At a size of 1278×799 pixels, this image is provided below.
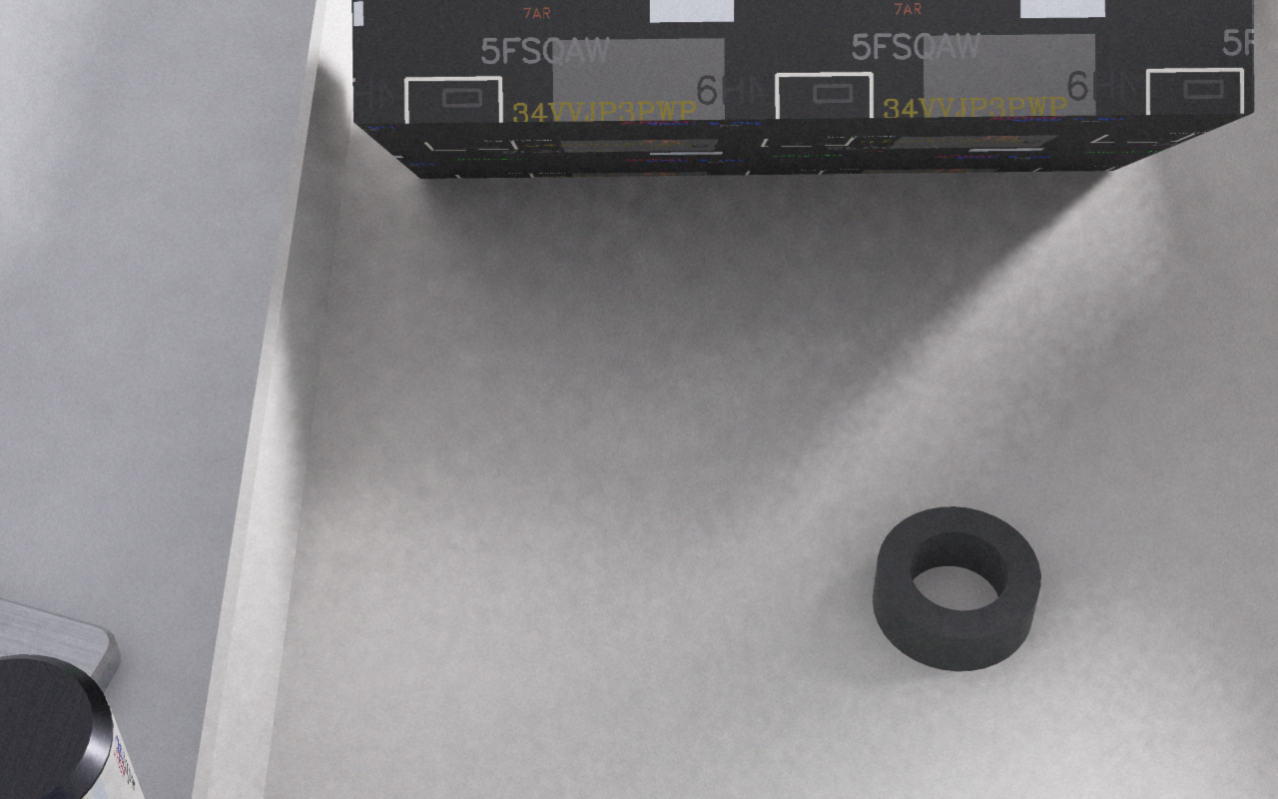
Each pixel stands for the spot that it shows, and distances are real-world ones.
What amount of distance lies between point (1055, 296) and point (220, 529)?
1.066 ft

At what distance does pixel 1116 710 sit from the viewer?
65.4cm

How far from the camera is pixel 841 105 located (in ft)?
2.087

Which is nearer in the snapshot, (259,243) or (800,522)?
(800,522)

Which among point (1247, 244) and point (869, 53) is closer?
point (869, 53)

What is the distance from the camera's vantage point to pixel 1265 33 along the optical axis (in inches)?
34.52

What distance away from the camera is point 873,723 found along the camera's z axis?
65.1 centimetres

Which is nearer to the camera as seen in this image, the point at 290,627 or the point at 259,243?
the point at 290,627

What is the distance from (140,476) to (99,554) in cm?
3.6

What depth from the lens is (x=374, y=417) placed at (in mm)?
739

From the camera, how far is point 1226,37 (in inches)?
25.02

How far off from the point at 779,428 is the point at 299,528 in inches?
6.88

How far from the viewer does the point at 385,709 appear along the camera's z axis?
656 mm

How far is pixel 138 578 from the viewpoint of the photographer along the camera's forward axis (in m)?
0.695

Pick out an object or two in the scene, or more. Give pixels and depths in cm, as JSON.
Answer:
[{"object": "box", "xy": [793, 84], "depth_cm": 63.6}]

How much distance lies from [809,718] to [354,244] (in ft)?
0.904

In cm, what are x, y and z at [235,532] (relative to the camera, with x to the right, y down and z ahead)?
(-12.2, 4.0, 61.4)

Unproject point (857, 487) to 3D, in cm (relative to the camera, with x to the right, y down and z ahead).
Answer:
(7.7, 3.1, 71.5)
